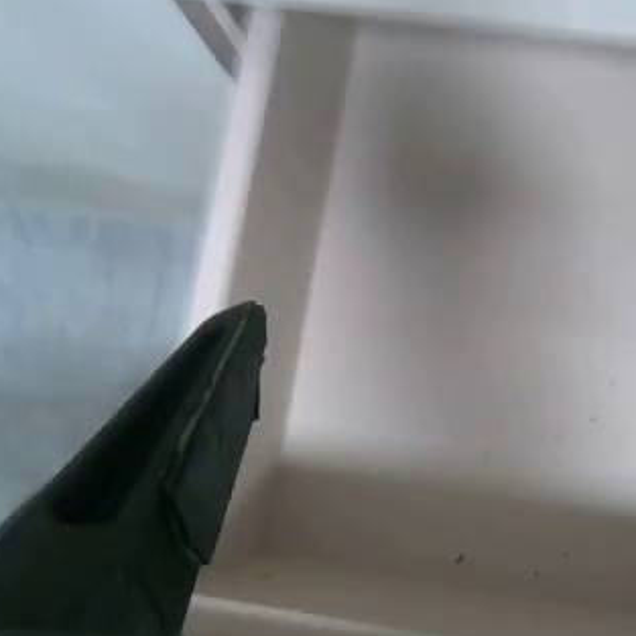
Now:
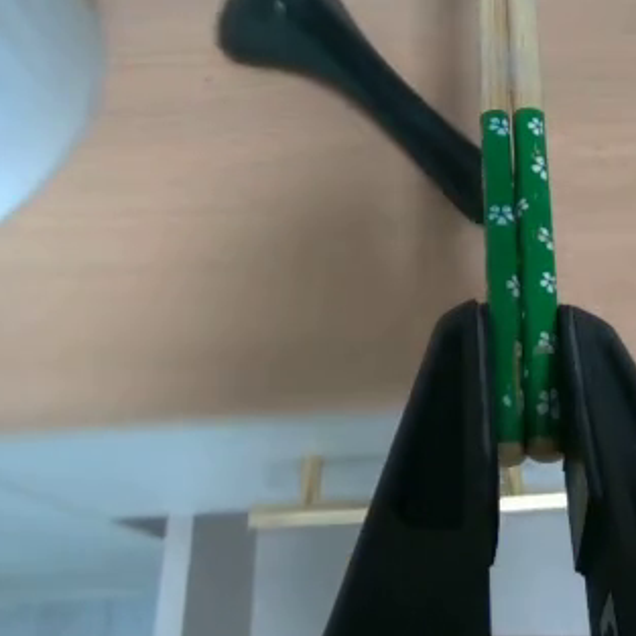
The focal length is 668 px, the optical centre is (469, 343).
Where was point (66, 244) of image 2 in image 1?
out of view
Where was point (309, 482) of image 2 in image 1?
out of view
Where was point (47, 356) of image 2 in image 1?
out of view
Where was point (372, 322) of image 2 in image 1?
out of view
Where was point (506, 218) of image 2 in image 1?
out of view
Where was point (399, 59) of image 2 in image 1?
out of view
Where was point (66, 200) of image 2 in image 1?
out of view
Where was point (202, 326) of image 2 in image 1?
out of view
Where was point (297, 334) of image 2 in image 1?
out of view
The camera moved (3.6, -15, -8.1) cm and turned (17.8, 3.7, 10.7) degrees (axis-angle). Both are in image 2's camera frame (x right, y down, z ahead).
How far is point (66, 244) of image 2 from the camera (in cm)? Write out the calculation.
Same point in image 1: out of view, so can't triangulate
Depth by eye ≈ 23.4 cm
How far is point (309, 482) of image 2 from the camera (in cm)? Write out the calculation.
Same point in image 1: out of view, so can't triangulate
Depth by eye ≈ 33.2 cm
